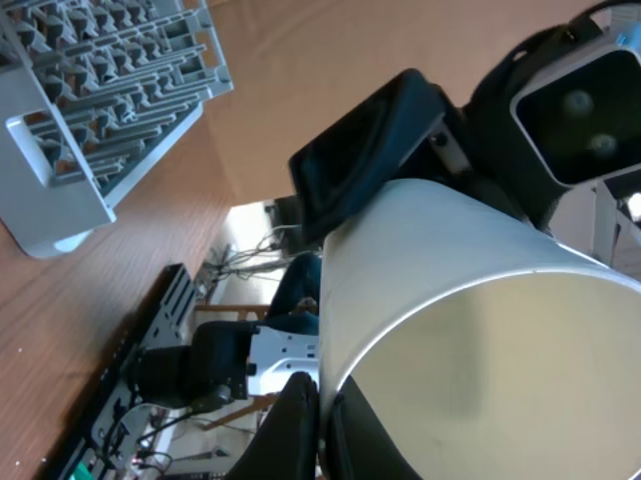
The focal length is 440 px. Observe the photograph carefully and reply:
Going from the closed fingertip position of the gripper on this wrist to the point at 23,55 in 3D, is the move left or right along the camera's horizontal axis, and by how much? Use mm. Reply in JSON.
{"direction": "left", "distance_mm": 221}

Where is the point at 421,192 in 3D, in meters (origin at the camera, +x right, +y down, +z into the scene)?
(0.030, -0.014, 0.129)

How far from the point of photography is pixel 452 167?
18.7 centimetres

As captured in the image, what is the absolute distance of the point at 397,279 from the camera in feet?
0.281

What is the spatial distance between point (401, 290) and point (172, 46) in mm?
785

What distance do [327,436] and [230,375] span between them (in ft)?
1.369

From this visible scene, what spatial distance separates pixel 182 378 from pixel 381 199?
0.415m

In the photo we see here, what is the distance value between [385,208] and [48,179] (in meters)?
0.362

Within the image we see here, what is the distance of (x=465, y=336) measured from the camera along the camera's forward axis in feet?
0.469

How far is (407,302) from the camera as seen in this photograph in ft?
0.253

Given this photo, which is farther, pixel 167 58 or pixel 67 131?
pixel 167 58

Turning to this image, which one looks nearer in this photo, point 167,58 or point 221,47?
point 167,58

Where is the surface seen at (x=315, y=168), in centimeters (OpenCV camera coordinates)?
(-0.2, -2.7, 16.3)

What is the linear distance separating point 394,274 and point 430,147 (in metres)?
0.117

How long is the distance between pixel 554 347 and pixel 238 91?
0.860 metres

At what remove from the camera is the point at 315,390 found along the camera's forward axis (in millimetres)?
84

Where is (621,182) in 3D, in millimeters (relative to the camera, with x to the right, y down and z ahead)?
(120, -23, 172)

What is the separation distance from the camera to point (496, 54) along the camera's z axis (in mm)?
822

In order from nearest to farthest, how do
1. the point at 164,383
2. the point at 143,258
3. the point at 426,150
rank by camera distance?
the point at 426,150 < the point at 164,383 < the point at 143,258

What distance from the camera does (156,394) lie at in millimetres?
485

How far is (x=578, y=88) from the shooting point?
15.5 cm

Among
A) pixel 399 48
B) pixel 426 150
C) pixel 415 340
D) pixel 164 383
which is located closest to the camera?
pixel 415 340

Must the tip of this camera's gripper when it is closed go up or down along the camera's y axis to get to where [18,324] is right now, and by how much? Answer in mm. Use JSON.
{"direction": "down", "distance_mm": 43}

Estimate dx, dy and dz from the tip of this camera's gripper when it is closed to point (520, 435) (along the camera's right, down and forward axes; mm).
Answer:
(59, 23, 30)

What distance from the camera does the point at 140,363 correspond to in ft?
1.654

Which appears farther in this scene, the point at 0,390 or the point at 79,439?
the point at 79,439

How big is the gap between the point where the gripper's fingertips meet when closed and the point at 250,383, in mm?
386
